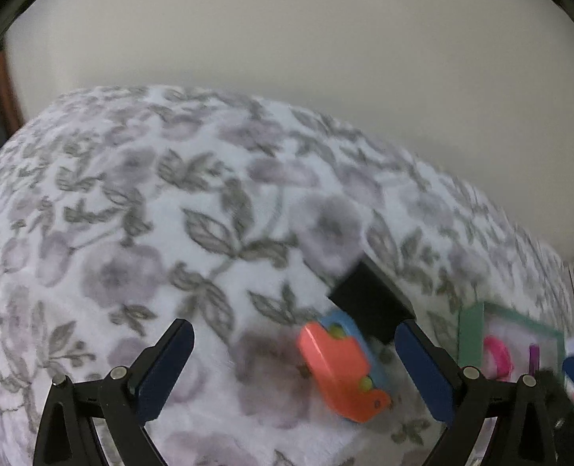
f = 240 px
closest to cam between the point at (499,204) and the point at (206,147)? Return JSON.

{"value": "point at (206,147)"}

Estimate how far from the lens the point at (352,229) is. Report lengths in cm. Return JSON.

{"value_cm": 20}

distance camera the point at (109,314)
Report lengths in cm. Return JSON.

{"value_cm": 13}

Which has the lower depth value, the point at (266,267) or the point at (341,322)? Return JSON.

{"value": "point at (341,322)"}

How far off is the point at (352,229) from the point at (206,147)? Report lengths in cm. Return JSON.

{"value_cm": 17}

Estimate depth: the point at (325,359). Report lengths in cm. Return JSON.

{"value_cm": 12}

